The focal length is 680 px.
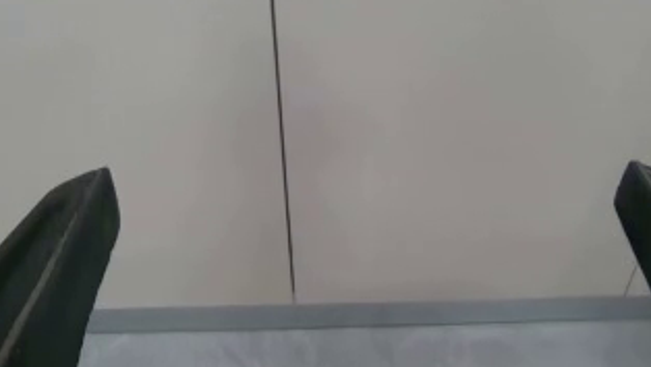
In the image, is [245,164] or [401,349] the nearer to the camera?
[245,164]

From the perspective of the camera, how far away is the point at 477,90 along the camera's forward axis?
685 mm

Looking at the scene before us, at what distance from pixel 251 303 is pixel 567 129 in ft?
1.450

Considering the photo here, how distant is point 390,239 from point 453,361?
0.251 meters

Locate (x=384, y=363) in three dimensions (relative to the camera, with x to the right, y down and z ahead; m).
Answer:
(0.085, 0.259, 0.956)

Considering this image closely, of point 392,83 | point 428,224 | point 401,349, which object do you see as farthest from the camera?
point 401,349

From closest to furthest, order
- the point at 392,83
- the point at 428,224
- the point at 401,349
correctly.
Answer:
the point at 392,83, the point at 428,224, the point at 401,349

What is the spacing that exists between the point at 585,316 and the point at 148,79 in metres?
0.717

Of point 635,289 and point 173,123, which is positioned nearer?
point 173,123

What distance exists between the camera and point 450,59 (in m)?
0.661

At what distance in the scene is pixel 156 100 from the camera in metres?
0.666

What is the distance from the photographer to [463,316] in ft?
3.279

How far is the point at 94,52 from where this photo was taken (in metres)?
0.628

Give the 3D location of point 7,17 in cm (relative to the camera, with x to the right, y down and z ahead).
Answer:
(-28.0, -14.5, 59.9)

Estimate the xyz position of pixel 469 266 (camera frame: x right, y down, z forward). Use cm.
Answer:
(18.4, 10.7, 86.2)

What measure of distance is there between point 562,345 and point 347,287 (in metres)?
0.344

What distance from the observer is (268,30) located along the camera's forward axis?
62.7 centimetres

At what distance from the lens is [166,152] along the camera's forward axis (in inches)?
27.90

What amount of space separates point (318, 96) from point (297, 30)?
75 mm

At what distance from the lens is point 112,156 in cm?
70.7

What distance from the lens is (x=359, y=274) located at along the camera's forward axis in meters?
0.859

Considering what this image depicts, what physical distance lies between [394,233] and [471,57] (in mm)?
245
